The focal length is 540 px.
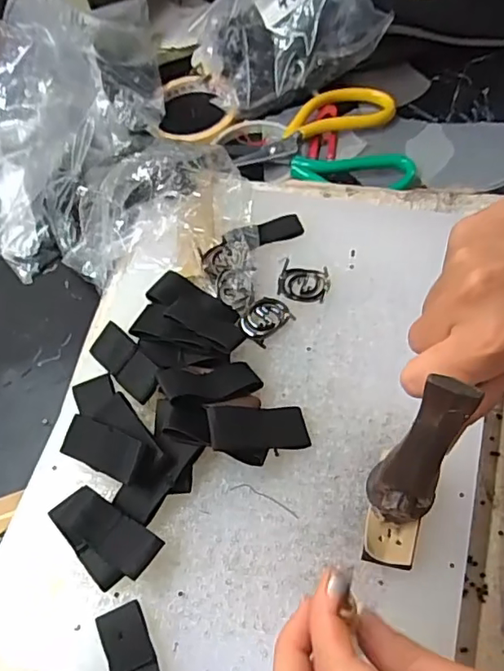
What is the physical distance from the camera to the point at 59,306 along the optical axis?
18.33 inches

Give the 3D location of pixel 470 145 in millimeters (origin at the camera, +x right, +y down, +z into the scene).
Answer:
(192, -158, 513)

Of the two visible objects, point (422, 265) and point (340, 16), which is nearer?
point (422, 265)

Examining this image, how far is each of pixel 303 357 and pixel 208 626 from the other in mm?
175

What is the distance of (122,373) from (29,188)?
0.734ft

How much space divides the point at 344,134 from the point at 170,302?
0.859 ft

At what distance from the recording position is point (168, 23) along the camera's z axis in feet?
2.11

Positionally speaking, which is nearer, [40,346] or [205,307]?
[205,307]

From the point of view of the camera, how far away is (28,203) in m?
0.49

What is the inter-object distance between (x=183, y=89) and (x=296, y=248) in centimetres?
28.1

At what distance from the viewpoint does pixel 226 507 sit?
0.30 m

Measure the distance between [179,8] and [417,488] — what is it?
621 mm

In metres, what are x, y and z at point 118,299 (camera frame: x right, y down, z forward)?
(-0.095, -0.020, 0.403)

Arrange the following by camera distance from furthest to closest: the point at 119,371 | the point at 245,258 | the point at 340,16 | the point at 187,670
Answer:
1. the point at 340,16
2. the point at 245,258
3. the point at 119,371
4. the point at 187,670

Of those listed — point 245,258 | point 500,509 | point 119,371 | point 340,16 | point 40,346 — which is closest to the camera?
point 500,509

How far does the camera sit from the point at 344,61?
1.795ft

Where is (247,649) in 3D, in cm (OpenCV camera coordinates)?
(-0.2, 16.4, 25.6)

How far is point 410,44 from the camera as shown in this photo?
21.95 inches

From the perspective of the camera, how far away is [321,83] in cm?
56.7

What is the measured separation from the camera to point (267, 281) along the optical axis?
0.39 m

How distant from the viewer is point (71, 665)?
0.26 meters

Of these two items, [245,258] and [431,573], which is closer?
[431,573]

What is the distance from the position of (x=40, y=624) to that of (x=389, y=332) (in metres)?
0.27
